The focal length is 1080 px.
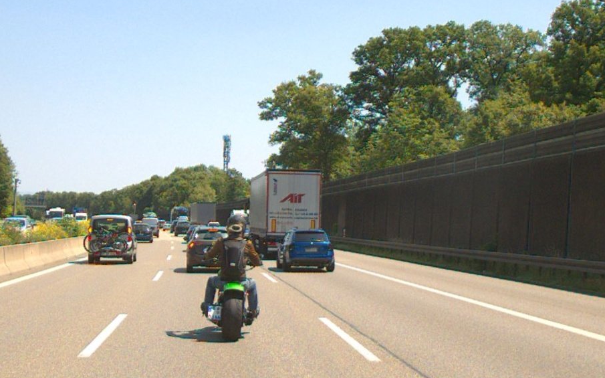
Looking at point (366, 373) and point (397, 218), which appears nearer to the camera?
point (366, 373)

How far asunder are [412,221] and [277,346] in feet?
153

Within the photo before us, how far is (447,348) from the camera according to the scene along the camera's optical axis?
14043 millimetres

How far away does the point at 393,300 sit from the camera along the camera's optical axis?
2321 centimetres

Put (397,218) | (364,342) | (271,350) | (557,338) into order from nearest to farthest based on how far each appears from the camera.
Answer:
(271,350)
(364,342)
(557,338)
(397,218)

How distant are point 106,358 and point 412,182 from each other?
48934 millimetres

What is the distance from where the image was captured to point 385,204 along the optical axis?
67.9 meters

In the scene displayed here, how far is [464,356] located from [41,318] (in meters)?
7.59

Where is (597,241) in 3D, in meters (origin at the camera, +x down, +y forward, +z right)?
(1.52, 32.90, 8.85)

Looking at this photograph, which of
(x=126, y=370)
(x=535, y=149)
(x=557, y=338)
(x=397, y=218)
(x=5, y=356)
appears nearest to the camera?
(x=126, y=370)

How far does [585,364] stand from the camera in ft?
40.9

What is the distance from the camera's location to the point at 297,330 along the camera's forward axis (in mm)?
16194

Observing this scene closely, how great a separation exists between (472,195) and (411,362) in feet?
117

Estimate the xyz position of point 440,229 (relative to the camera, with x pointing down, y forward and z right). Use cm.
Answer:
(187, 5332, 675)

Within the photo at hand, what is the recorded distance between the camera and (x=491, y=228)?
44.5 m

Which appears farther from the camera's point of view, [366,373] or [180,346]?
[180,346]

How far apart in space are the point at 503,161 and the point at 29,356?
33.3 meters

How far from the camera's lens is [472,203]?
47746 millimetres

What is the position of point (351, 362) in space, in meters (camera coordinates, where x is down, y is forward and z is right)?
(1.89, 12.40, 0.56)

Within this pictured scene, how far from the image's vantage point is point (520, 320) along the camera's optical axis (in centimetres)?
1849

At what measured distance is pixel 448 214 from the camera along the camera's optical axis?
52.0 m

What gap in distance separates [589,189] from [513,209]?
782 centimetres

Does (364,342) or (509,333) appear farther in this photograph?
(509,333)
